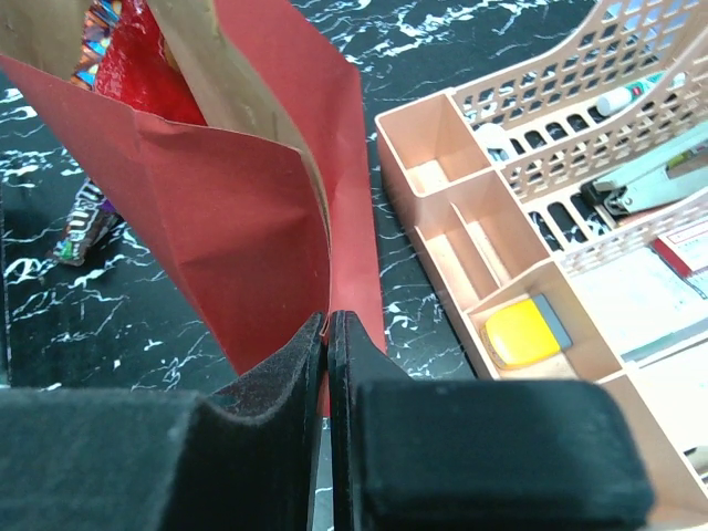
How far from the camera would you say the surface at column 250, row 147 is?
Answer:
approx. 13.8cm
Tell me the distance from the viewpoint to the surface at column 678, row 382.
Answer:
approx. 29.3cm
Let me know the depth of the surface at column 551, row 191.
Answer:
approx. 39.7cm
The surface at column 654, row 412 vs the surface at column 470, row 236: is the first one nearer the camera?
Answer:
yes
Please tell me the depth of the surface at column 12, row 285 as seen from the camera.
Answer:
approx. 42.4cm
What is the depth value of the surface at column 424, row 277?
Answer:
approx. 38.4cm
